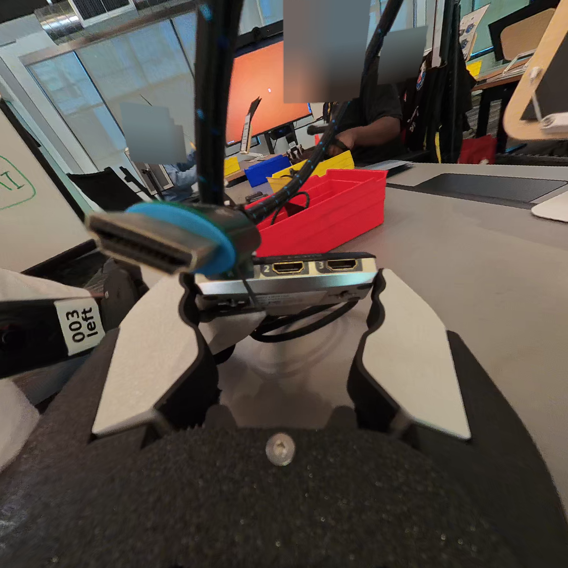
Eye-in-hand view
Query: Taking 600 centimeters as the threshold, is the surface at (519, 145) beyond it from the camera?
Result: No.
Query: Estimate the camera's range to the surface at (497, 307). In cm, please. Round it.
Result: 26
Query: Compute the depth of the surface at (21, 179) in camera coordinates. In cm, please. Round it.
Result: 46
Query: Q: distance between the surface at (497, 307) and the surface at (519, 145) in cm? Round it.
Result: 334
